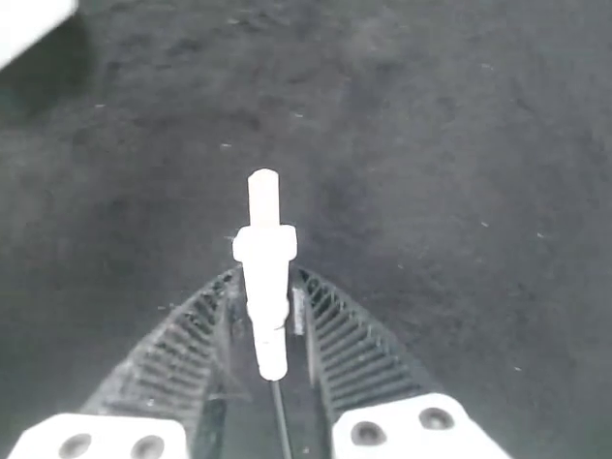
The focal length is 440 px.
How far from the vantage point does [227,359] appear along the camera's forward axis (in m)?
0.099

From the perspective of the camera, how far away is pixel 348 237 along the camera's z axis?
0.488 feet

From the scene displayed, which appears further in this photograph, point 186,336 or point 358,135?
point 358,135

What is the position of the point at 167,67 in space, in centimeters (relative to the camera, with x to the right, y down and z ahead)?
(-4.6, -5.3, 14.4)

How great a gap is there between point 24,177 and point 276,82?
88 mm

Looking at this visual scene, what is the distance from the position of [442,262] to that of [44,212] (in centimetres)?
13.3

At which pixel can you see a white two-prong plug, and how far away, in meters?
(264, 248), 0.117 meters

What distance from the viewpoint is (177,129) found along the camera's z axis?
14.4 centimetres

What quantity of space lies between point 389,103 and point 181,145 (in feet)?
0.234

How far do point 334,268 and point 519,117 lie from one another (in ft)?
0.271

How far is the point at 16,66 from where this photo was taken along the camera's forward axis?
14.1 cm

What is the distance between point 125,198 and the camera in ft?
0.473

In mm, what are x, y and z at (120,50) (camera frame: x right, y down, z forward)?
(-61, -58, 143)

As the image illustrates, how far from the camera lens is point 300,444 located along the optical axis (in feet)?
0.497

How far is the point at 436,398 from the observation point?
0.081 metres

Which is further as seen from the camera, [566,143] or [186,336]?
[566,143]

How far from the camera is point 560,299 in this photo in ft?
0.509

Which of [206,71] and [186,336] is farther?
[206,71]
